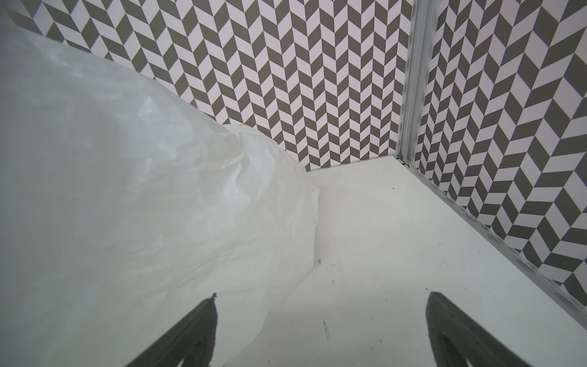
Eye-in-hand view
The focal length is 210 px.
(1) So how far away from us is the point at (440, 354) in this picture?
[A] 34.6 centimetres
[B] 7.7 centimetres
[C] 12.7 centimetres
[D] 20.9 centimetres
Solution: [B] 7.7 centimetres
(2) Would you say the point at (400, 235) is behind the point at (452, 282), depth-wise, from the camera's view?
[A] No
[B] Yes
Solution: [B] Yes
(3) Can you tell how far the point at (467, 153) is from the camera?
[A] 79.8 centimetres
[B] 22.0 centimetres
[C] 51.9 centimetres
[D] 33.8 centimetres
Solution: [D] 33.8 centimetres
(4) What's the length of the vector from the point at (503, 137) to the point at (467, 153)?
[A] 21.1 centimetres
[B] 39.0 centimetres
[C] 6.1 centimetres
[D] 11.4 centimetres
Solution: [C] 6.1 centimetres
(5) distance the point at (413, 261) and the point at (452, 282)
[A] 4.2 centimetres
[B] 1.8 centimetres
[C] 1.2 centimetres
[D] 2.8 centimetres
Solution: [A] 4.2 centimetres
(6) depth of the point at (503, 137)
[A] 47.7 centimetres
[B] 82.0 centimetres
[C] 27.7 centimetres
Solution: [C] 27.7 centimetres
